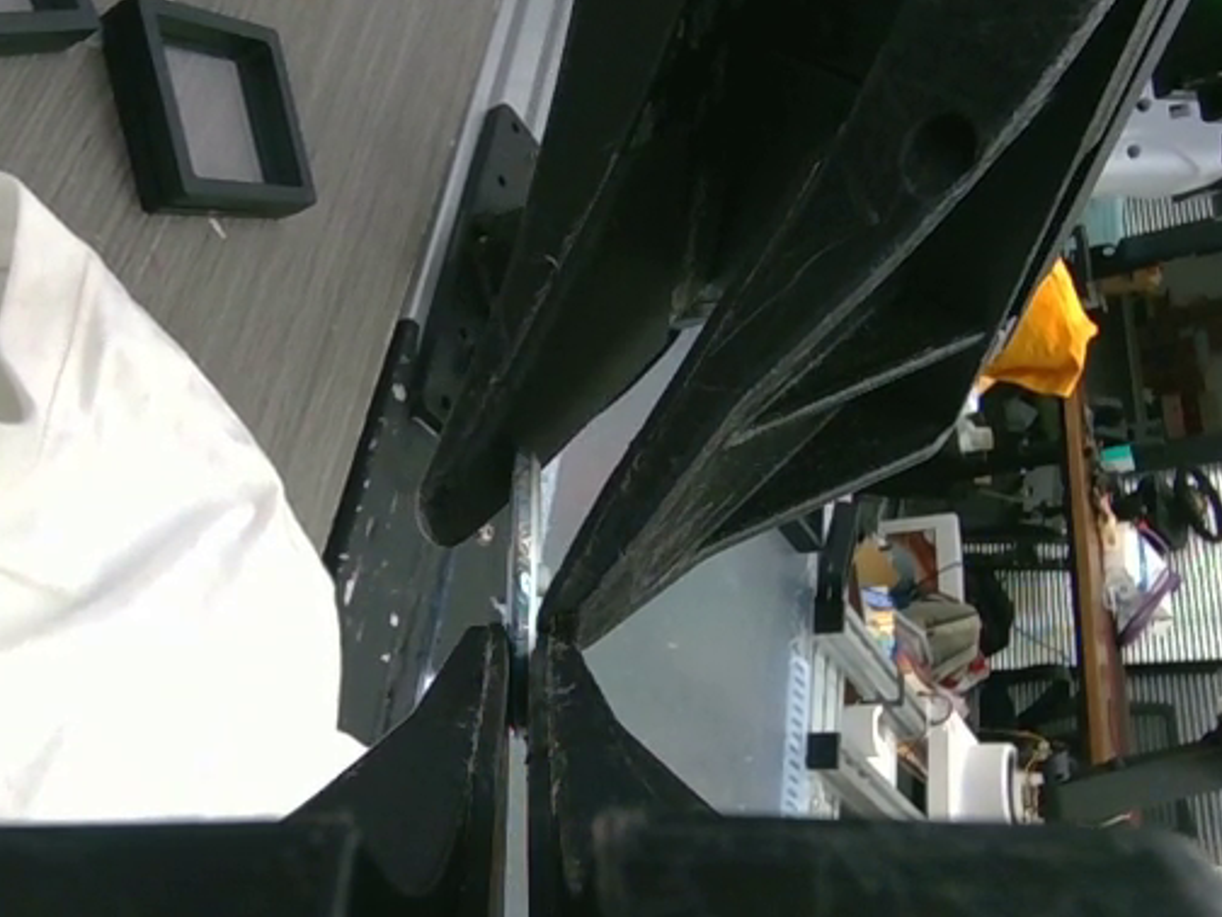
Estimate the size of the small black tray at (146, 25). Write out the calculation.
Physical size ≈ 7.4 cm
Edges: (181, 5), (231, 212)
Size in the image = √((231 − 181)² + (212 − 5)²) = 213 px
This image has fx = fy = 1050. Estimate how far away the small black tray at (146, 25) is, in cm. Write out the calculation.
Distance from the camera = focal length × physical size / size in the image = 1050 × 7.4 / 213 = 36.5 cm
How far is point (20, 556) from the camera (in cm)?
30.3
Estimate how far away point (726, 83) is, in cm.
15.2
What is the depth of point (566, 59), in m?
0.144
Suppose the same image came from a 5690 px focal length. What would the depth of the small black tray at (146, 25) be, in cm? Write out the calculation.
Distance from the camera = focal length × physical size / size in the image = 5690 × 7.4 / 213 = 197.7 cm
